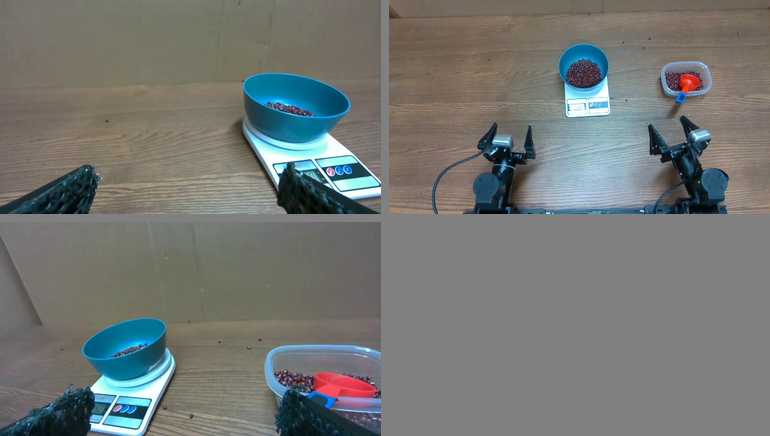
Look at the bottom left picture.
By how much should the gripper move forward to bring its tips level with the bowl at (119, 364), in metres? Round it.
0.20 m along the approach axis.

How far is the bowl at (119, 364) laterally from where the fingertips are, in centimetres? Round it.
It comes to 12 cm to the left.

